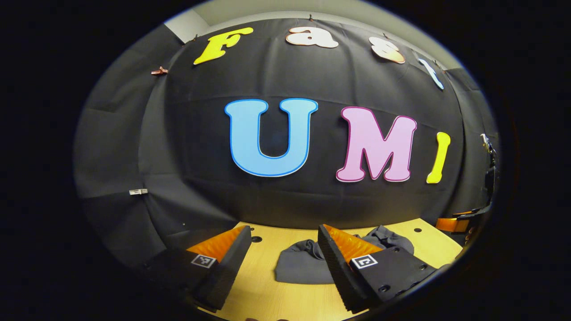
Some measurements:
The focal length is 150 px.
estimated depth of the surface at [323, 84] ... 17.2 inches.
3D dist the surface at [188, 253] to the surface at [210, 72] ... 28.4 inches.
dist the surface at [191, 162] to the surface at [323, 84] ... 26.7 inches.
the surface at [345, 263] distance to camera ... 2.5 inches.
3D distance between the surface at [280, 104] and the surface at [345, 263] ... 20.4 inches.
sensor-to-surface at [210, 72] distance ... 17.7 inches.
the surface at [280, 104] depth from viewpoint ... 18.5 inches.
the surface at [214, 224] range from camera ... 24.8 inches.
